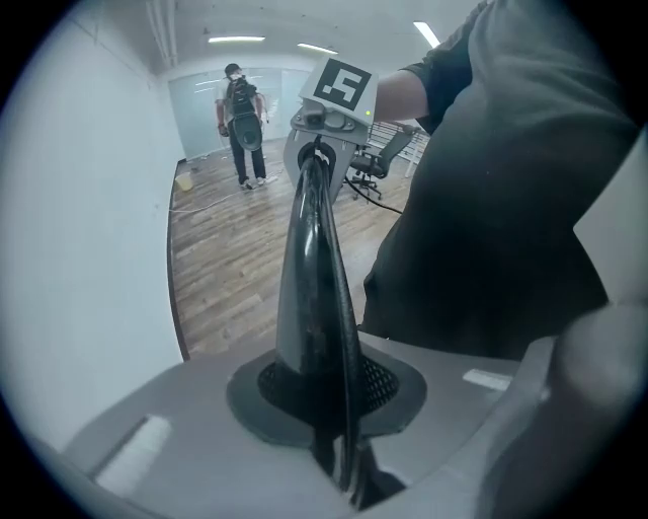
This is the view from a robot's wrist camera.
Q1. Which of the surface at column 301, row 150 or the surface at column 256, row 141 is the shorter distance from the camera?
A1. The surface at column 301, row 150.

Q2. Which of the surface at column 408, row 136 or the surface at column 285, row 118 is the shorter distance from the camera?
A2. The surface at column 408, row 136.

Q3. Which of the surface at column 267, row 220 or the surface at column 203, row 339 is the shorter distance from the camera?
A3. The surface at column 203, row 339.

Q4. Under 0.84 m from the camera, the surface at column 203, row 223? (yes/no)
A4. No.

